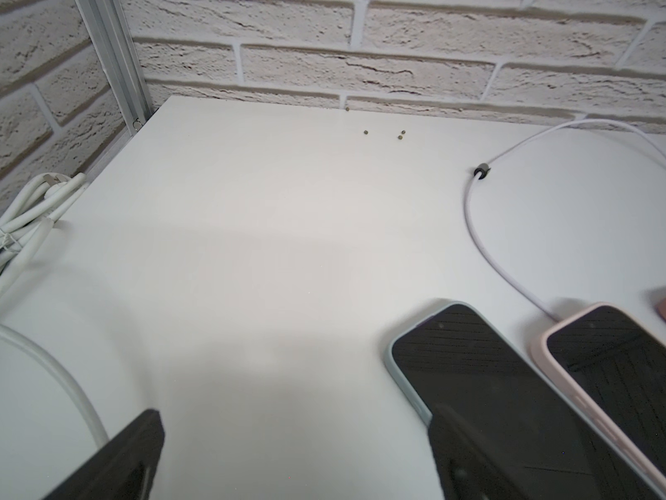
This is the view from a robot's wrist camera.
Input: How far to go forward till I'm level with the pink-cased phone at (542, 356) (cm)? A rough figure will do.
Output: Ignoring sideways offset, the pink-cased phone at (542, 356) is ahead of the fingertips along the approach axis by 7cm.
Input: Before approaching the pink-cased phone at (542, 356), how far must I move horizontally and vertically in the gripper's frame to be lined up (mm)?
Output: The in-plane displacement from the gripper axis to the pink-cased phone at (542, 356) amounts to 153mm to the right and 43mm down.
